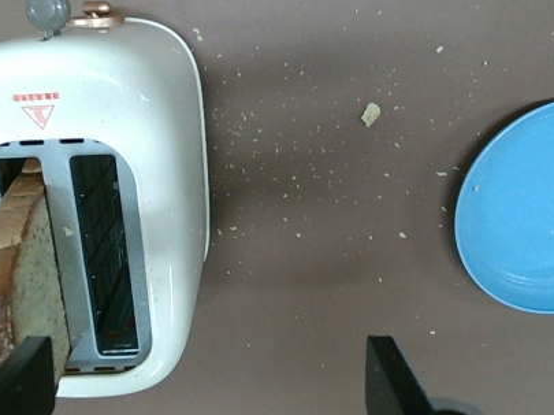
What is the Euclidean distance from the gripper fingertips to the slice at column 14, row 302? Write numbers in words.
five inches
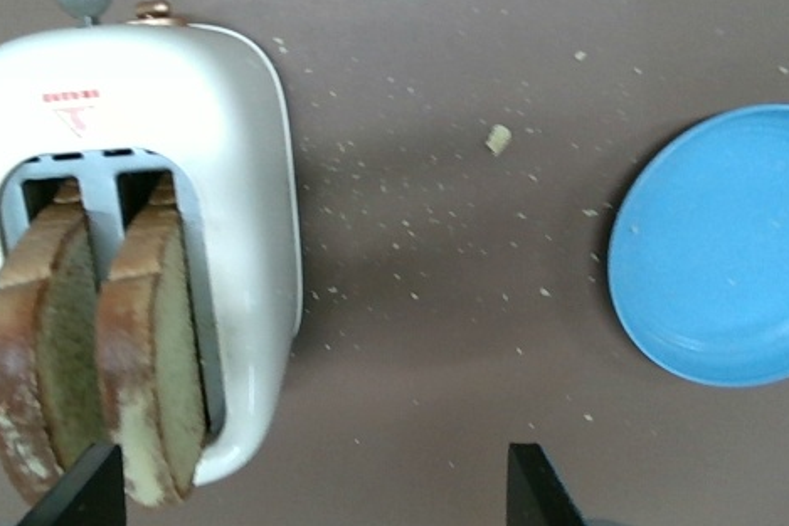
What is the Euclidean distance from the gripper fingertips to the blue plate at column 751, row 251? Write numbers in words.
sixteen inches
